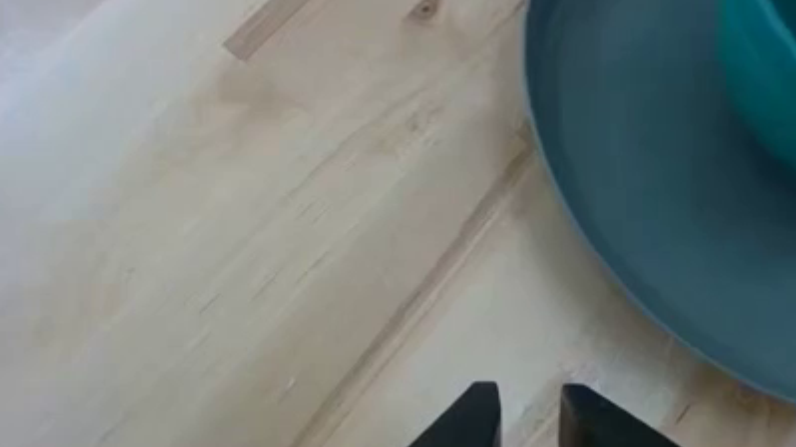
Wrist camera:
the plate at (787, 312) left-right offset from the jaws (cm): 11.4 to the right
TCP advance needed to reach the plate at (787, 312) (cm): 14.2
